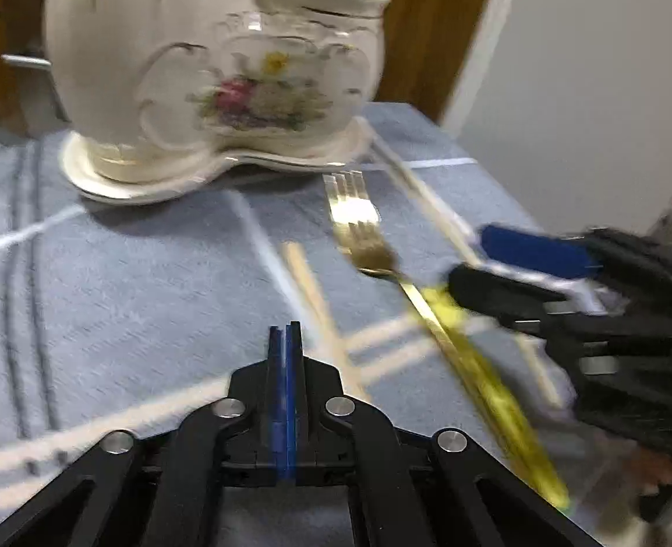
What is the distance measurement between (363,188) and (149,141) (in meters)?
0.13

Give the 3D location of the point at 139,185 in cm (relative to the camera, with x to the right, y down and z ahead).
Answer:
(-9.3, -4.2, 14.9)

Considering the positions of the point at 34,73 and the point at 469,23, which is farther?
the point at 34,73

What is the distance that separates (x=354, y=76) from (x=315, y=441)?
153mm

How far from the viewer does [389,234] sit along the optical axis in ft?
0.66

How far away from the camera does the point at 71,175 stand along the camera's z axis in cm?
13.8

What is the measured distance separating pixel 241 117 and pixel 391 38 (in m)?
0.33

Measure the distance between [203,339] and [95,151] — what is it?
10.4 centimetres

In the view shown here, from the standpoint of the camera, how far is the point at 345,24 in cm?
13.3

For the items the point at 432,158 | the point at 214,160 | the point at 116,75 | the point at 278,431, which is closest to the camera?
the point at 278,431

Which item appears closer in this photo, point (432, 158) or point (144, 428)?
point (144, 428)

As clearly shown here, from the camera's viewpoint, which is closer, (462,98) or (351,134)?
(351,134)

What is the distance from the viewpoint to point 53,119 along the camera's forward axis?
0.64 meters

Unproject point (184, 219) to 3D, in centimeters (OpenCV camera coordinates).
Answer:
(-7.7, -2.7, 17.1)

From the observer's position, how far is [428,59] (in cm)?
37.8

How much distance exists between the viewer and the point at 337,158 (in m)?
0.20

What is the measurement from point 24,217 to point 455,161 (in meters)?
0.31

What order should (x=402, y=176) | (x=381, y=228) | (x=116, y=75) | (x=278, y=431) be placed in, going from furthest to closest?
(x=402, y=176) > (x=381, y=228) > (x=116, y=75) > (x=278, y=431)

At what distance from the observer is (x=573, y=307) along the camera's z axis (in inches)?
4.20

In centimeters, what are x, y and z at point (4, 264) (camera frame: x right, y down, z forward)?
(-16.1, -0.1, 12.0)

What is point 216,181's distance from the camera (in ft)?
0.64

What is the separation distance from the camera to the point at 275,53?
0.13 metres

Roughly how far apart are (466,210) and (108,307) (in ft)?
0.74
